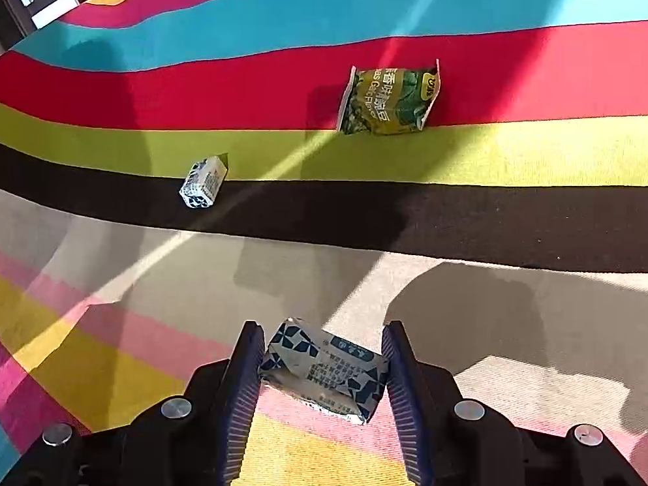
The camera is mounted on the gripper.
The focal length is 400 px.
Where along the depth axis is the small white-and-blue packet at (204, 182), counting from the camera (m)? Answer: 0.241 meters
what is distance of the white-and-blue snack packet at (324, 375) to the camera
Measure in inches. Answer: 4.2 inches
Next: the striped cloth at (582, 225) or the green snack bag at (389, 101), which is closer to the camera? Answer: the striped cloth
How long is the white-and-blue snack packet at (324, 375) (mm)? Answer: 35 millimeters
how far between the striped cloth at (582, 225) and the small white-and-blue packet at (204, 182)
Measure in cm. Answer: 20.9 centimeters
